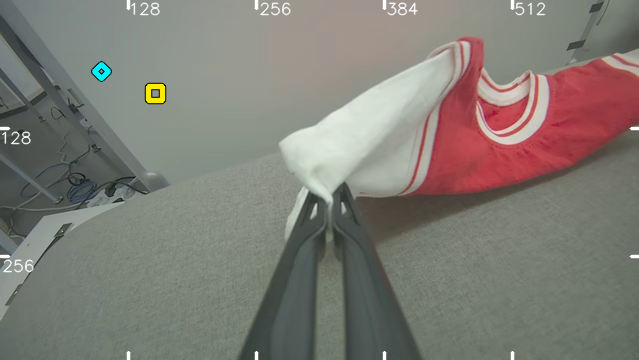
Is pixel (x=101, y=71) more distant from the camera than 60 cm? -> no
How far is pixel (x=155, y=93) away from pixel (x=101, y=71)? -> approximately 8.7 cm
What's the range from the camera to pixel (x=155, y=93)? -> approximately 45.7 cm
